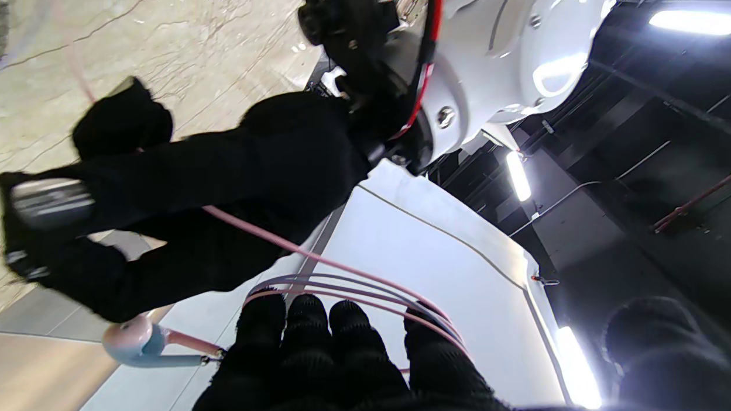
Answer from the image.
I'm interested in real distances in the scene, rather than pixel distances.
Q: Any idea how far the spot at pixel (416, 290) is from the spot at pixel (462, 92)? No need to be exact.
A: 77 cm.
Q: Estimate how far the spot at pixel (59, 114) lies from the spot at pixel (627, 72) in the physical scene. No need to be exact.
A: 482 cm.
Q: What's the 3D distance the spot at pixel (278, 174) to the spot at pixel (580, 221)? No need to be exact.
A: 361 cm.
